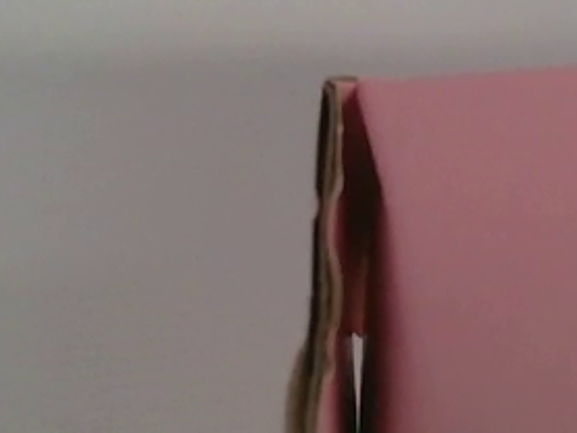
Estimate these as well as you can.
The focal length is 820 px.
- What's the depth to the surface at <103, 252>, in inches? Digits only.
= 9.3
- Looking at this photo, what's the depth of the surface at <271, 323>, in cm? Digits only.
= 24.0
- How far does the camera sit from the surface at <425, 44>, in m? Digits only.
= 0.323
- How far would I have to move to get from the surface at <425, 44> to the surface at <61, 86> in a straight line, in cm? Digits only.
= 14.3
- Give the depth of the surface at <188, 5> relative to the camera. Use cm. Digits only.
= 29.5
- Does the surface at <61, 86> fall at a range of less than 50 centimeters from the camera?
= Yes
